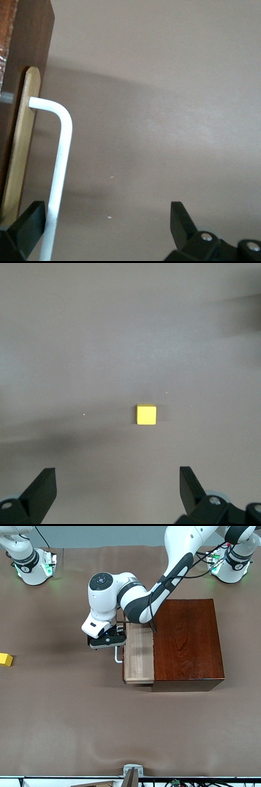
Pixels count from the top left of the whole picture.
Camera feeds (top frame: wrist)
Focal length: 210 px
From where this photo was taken, how far away is the handle bar @ (60, 163)? Relative to the camera, the handle bar @ (60, 163) sits at a depth of 131 mm.
For this image, determine the depth of the point at (171, 199). Seen from the camera, the point at (171, 199) lies at a depth of 299 mm.
How far is the point at (184, 180) from me, looking through this camera? The distance between the camera and the point at (184, 180) comes out to 302 mm.
Depth of the point at (232, 24) from the viewer? The point at (232, 24) has a depth from the camera of 321 mm.
What is the depth separation between the point at (17, 240) and the point at (133, 136), the farther of the two? Behind the point at (17, 240), at a greater camera distance, sits the point at (133, 136), by 186 mm.
How far away does the point at (198, 178) sit from the point where this was shot? The camera sees the point at (198, 178) at a depth of 305 mm.
Measure the point at (171, 199) to the handle bar @ (60, 163), straight line. Measured in 3D, the distance from the point at (171, 199) to the handle bar @ (60, 163) is 211 mm.
From the point at (55, 61), how far is the point at (232, 24)? The point at (232, 24) lies at a distance from the point at (55, 61) of about 266 mm.
